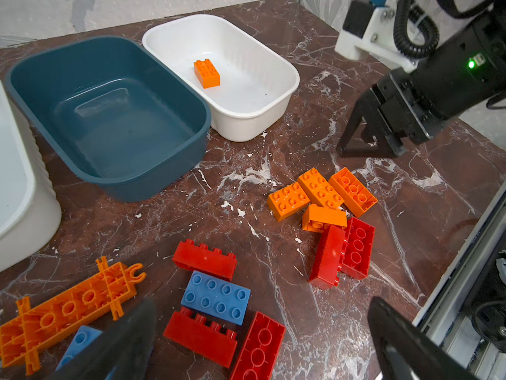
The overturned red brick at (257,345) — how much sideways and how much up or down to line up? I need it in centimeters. 0.2 left, then 12.6 down
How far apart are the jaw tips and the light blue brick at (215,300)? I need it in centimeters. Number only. 13.9
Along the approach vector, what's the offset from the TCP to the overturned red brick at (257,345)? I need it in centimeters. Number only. 5.6
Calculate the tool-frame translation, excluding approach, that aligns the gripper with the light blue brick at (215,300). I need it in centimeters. 4.4 left, then 10.2 down
